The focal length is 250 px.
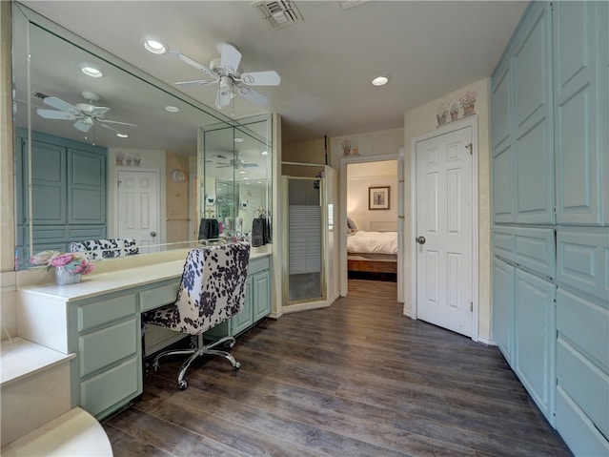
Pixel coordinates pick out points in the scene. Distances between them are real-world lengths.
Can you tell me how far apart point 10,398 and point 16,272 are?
696 mm

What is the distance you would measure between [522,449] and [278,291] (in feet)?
7.71

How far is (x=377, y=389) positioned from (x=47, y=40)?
10.4 ft

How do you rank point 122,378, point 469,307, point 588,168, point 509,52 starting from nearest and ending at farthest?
1. point 588,168
2. point 122,378
3. point 509,52
4. point 469,307

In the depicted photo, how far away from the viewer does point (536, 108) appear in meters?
1.44

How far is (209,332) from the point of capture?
2431mm

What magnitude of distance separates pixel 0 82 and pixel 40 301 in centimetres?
124

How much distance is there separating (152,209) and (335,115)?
230 centimetres

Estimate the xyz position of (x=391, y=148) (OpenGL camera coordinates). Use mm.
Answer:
(1261, 1165, -3563)

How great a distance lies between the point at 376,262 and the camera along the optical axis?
15.9 ft

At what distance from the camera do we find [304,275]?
3.44 metres

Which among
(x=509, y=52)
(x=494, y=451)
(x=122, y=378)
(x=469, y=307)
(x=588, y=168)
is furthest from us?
(x=469, y=307)

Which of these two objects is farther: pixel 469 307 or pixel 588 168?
pixel 469 307

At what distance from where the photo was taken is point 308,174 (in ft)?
12.6

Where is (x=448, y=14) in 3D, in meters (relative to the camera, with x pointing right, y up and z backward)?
(0.91, 1.34, -1.54)

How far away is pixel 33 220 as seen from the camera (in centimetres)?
150

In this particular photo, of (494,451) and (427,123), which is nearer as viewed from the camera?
(494,451)

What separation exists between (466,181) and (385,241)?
260cm

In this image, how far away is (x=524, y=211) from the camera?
63.0 inches

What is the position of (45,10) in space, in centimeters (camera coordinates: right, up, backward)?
(-159, 133, -151)

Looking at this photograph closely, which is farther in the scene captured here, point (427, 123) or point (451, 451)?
point (427, 123)

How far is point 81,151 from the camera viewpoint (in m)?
1.73

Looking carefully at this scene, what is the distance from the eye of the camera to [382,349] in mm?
2257
